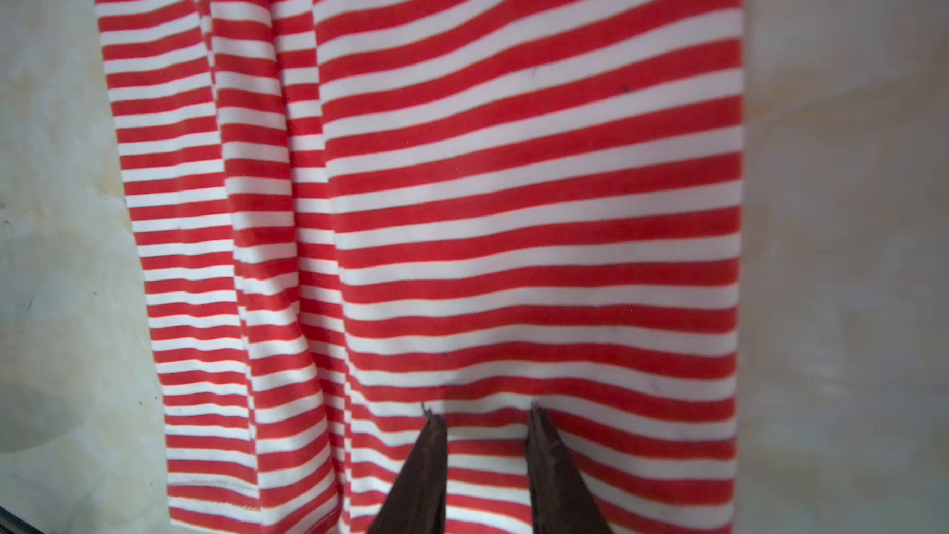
The cloth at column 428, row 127 is positioned to the gripper's left.
From the wrist cam's viewpoint, getting the tool on the cloth means going up.
The depth at the cloth is 9.3 centimeters.
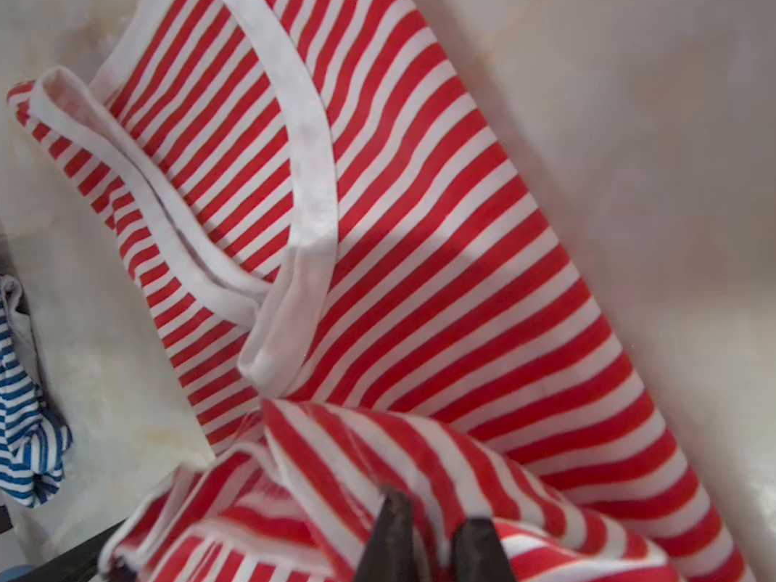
The cloth at column 1, row 427 is positioned to the gripper's left.
The depth at the cloth at column 1, row 427 is 35.5 centimeters.
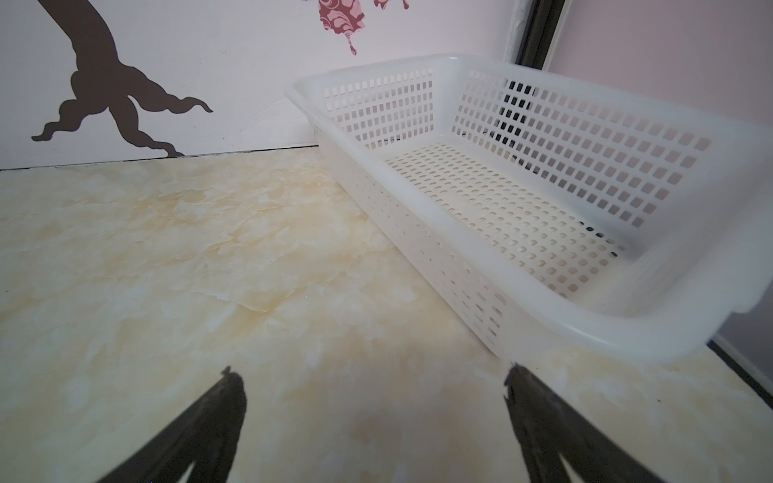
The white perforated plastic basket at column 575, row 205 is positioned to the gripper's right.
The depth at the white perforated plastic basket is 28.9 centimeters.
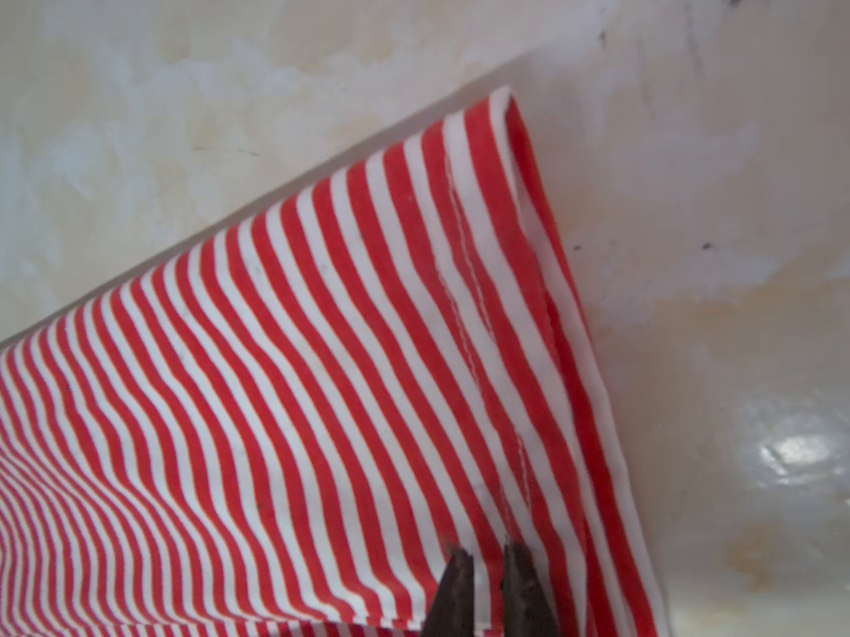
The cloth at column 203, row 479 is positioned to the gripper's left.
The depth at the cloth is 12.5 centimeters.
